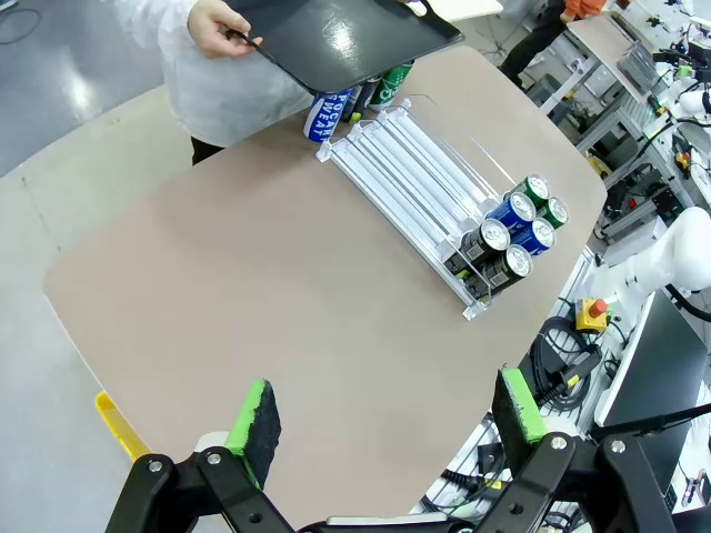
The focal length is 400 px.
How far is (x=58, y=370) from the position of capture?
3.559ft

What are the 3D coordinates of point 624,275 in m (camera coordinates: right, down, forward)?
(0.689, 0.013, 0.865)

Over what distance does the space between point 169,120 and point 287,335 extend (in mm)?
1511

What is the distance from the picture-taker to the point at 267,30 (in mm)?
499

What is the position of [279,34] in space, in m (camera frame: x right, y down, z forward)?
(-0.107, -0.337, 0.500)

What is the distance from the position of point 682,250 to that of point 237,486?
0.981m

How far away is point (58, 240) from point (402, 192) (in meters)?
1.337

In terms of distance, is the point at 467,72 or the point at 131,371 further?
the point at 467,72

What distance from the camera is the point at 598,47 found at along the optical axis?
159.0 cm

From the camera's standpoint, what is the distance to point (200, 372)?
47.8cm

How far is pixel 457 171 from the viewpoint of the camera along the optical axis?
0.759 meters

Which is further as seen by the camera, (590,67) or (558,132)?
(590,67)

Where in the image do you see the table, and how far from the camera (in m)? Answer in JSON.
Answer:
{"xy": [279, 288], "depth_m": 0.556}

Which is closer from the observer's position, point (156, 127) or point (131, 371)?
point (131, 371)

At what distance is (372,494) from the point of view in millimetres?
487

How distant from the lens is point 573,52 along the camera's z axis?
296.0 centimetres

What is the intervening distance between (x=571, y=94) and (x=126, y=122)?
272.4cm

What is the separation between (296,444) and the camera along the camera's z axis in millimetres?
483
